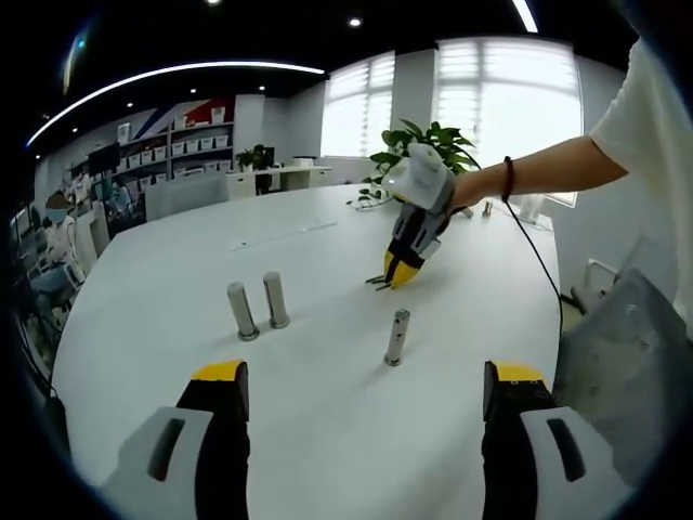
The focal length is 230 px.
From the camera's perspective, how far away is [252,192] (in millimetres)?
2611

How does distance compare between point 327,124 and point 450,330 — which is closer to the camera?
point 450,330

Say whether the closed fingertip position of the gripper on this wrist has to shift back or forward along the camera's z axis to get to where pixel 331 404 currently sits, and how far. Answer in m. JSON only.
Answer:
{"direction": "forward", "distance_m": 0.054}

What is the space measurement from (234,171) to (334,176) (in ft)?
5.739

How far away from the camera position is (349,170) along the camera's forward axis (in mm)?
3533

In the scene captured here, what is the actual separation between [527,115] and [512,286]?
2270 mm

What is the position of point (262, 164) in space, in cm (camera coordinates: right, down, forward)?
(-156.4, -157.7, 312.7)

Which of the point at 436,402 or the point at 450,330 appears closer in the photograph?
the point at 436,402

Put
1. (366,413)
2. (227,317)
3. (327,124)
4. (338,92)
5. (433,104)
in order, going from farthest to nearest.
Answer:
(327,124) → (338,92) → (433,104) → (227,317) → (366,413)

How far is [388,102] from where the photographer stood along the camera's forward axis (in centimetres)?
264.6

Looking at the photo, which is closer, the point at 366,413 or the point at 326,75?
the point at 366,413

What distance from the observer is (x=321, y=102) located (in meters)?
3.627

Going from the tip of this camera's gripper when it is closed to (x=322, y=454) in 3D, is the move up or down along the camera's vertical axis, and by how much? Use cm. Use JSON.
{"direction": "down", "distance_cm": 8.4}

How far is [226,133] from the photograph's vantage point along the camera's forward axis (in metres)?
3.793

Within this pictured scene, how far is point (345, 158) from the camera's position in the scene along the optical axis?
3.515m

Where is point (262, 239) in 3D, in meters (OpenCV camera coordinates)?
(-0.227, -0.056, 0.489)

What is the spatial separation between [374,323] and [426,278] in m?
0.148

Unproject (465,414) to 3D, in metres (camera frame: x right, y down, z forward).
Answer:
(0.092, 0.134, 0.158)

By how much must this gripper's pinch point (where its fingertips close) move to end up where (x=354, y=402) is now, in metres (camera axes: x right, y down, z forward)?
(-0.010, 0.061, 0.058)

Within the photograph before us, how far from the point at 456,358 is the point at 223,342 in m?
0.261

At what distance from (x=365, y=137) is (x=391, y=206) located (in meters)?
2.858

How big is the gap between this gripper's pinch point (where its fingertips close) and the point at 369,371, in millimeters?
102

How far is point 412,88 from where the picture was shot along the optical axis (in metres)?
2.223

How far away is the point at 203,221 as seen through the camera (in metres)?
0.619

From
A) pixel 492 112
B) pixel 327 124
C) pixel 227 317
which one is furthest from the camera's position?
pixel 327 124

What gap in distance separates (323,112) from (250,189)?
2326 mm

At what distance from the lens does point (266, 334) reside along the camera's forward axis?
23.9 centimetres
